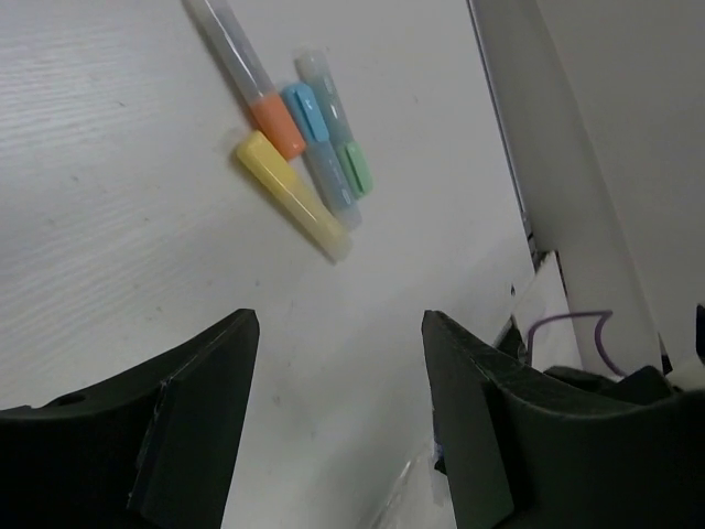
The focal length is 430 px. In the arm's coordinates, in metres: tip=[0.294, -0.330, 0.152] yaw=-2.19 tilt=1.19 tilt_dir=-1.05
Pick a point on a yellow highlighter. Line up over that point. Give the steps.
Yellow highlighter: pixel (256, 151)
Where the gripper would land: (167, 319)
Gap right in the picture: about 0.044 m
Gap up in the picture: about 0.107 m
Picture right, in the arm's axes = (cos(yaw), sin(yaw)) = (cos(-2.19), sin(-2.19)) = (-0.580, -0.814)
Picture up, in the arm's axes = (-sin(yaw), cos(yaw)) = (0.814, -0.580)
Move = gap right * picture right + gap up * picture up = 0.044 * (-0.580, -0.814) + 0.107 * (0.814, -0.580) = (0.062, -0.098) m
New position = tip + move = (0.294, -0.330) + (0.062, -0.098) = (0.356, -0.428) m
Distance to move = sqrt(0.062^2 + (-0.098)^2) = 0.116 m
Lined up before moving (within 0.02 m)? 0.116 >= 0.02, so no
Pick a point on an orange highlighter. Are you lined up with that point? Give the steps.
Orange highlighter: pixel (270, 98)
Where the gripper would land: (167, 319)
Gap right in the picture: about 0.053 m
Gap up in the picture: about 0.147 m
Picture right, in the arm's axes = (cos(yaw), sin(yaw)) = (cos(-2.19), sin(-2.19)) = (-0.580, -0.814)
Picture up, in the arm's axes = (-sin(yaw), cos(yaw)) = (0.814, -0.580)
Move = gap right * picture right + gap up * picture up = 0.053 * (-0.580, -0.814) + 0.147 * (0.814, -0.580) = (0.089, -0.128) m
New position = tip + move = (0.294, -0.330) + (0.089, -0.128) = (0.383, -0.458) m
Distance to move = sqrt(0.089^2 + (-0.128)^2) = 0.156 m
Lined up (within 0.02 m)? 0.156 >= 0.02, so no
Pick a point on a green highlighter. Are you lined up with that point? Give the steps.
Green highlighter: pixel (312, 65)
Where the gripper would land: (167, 319)
Gap right in the picture: about 0.094 m
Gap up in the picture: about 0.191 m
Picture right, in the arm's axes = (cos(yaw), sin(yaw)) = (cos(-2.19), sin(-2.19)) = (-0.580, -0.814)
Picture up, in the arm's axes = (-sin(yaw), cos(yaw)) = (0.814, -0.580)
Move = gap right * picture right + gap up * picture up = 0.094 * (-0.580, -0.814) + 0.191 * (0.814, -0.580) = (0.101, -0.187) m
New position = tip + move = (0.294, -0.330) + (0.101, -0.187) = (0.395, -0.517) m
Distance to move = sqrt(0.101^2 + (-0.187)^2) = 0.213 m
Lined up (within 0.02 m)? 0.213 >= 0.02, so no
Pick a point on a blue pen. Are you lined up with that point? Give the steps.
Blue pen: pixel (300, 99)
Where the gripper would land: (167, 319)
Gap right in the picture: about 0.079 m
Gap up in the picture: about 0.156 m
Picture right, in the arm's axes = (cos(yaw), sin(yaw)) = (cos(-2.19), sin(-2.19)) = (-0.580, -0.814)
Picture up, in the arm's axes = (-sin(yaw), cos(yaw)) = (0.814, -0.580)
Move = gap right * picture right + gap up * picture up = 0.079 * (-0.580, -0.814) + 0.156 * (0.814, -0.580) = (0.081, -0.155) m
New position = tip + move = (0.294, -0.330) + (0.081, -0.155) = (0.375, -0.485) m
Distance to move = sqrt(0.081^2 + (-0.155)^2) = 0.175 m
Lined up (within 0.02 m)? 0.175 >= 0.02, so no
